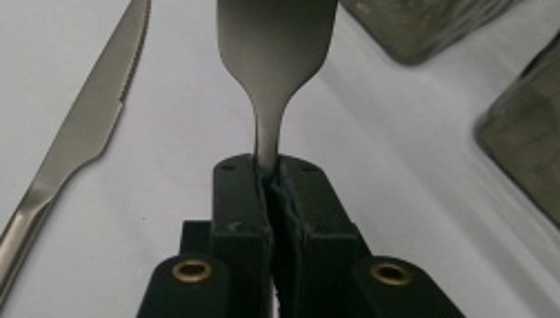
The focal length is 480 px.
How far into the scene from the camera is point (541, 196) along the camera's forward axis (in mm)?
192

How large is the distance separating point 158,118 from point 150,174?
0.025m

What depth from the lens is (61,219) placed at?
0.176 metres

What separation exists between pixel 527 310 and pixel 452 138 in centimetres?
6.7

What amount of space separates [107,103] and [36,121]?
0.031m

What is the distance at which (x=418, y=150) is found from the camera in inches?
7.88

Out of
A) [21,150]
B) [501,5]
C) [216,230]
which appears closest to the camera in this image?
[216,230]

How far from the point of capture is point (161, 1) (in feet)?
0.733

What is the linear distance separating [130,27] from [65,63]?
1.31 inches

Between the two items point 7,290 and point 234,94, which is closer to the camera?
point 7,290

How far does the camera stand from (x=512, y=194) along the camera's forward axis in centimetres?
19.6

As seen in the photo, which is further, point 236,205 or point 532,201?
point 532,201

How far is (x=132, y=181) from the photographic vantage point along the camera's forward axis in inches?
7.30

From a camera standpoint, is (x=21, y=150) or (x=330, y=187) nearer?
(x=330, y=187)

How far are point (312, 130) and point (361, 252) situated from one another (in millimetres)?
127

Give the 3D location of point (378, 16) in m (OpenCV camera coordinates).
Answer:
(0.041, -0.060, 0.211)

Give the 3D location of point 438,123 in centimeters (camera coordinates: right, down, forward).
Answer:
(6.3, -1.4, 20.6)

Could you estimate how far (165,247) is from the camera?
0.575 feet

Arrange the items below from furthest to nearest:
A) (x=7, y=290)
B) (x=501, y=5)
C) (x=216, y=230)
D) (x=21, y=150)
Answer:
(x=501, y=5) > (x=21, y=150) > (x=7, y=290) > (x=216, y=230)

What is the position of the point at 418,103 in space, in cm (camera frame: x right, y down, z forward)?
(5.7, -2.3, 21.0)

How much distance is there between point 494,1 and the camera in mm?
209

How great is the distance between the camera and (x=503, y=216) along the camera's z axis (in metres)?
0.192

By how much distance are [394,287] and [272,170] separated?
3.6 centimetres
